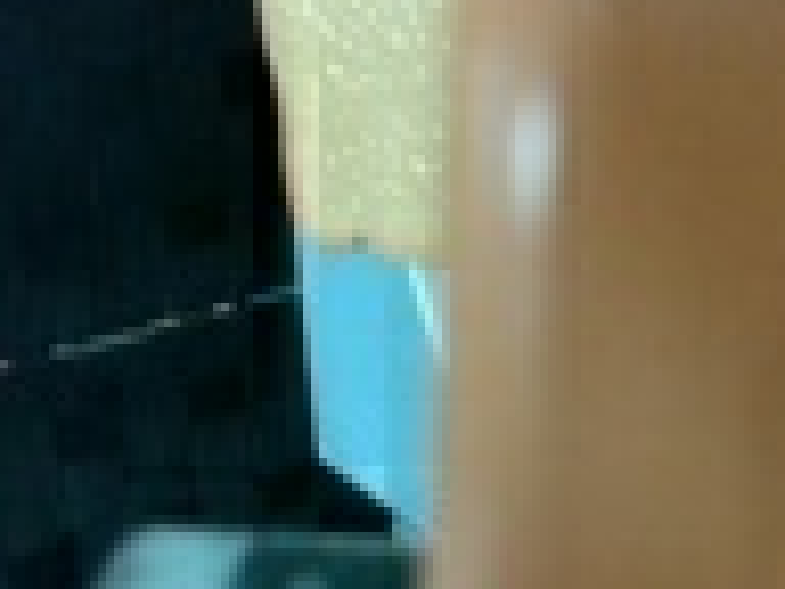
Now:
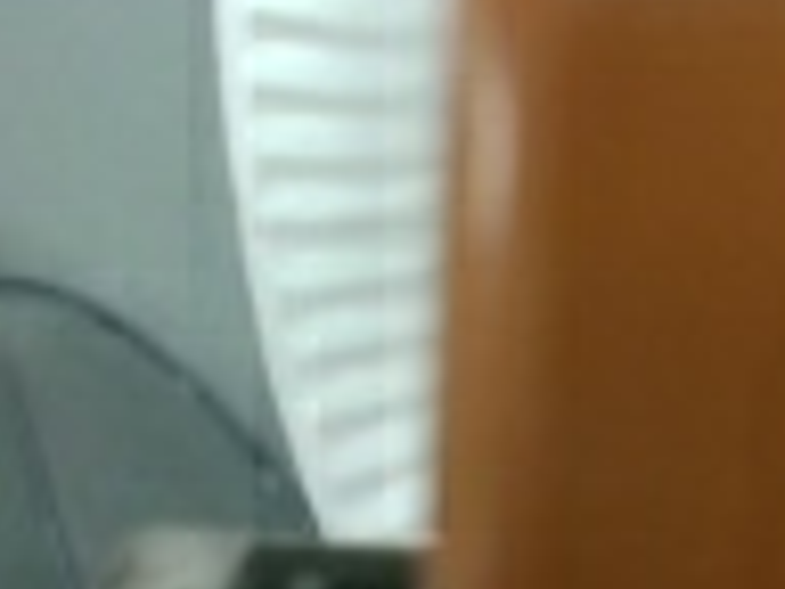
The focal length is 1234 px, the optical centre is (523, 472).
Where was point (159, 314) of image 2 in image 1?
out of view
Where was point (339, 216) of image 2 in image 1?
out of view
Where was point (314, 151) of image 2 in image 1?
out of view
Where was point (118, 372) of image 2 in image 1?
out of view
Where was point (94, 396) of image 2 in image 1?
out of view
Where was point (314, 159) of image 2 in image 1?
out of view
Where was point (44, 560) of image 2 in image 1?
out of view
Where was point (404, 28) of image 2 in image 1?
out of view
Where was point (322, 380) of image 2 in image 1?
out of view
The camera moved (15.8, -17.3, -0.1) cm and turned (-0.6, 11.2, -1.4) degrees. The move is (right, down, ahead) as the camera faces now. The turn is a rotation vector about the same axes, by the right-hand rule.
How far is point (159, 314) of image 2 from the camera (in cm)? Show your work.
Same point in image 1: out of view, so can't triangulate
Estimated depth ≈ 23.1 cm
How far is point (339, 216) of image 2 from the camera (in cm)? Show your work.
Same point in image 1: out of view, so can't triangulate
Estimated depth ≈ 16.6 cm
